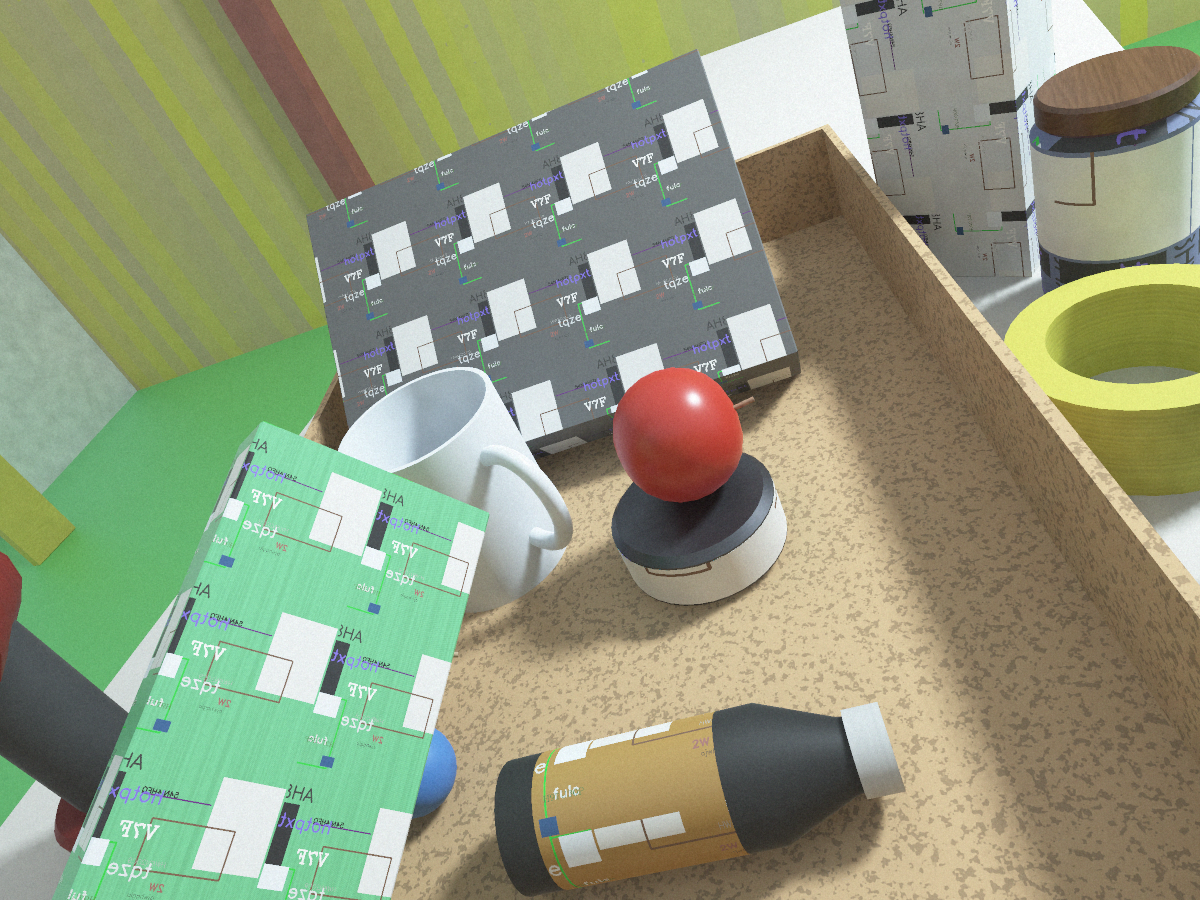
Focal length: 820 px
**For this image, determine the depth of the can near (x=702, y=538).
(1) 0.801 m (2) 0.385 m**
2

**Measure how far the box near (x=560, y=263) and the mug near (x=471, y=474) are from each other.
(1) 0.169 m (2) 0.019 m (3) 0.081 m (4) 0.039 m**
1

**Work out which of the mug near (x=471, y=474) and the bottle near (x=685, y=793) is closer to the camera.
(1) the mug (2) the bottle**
2

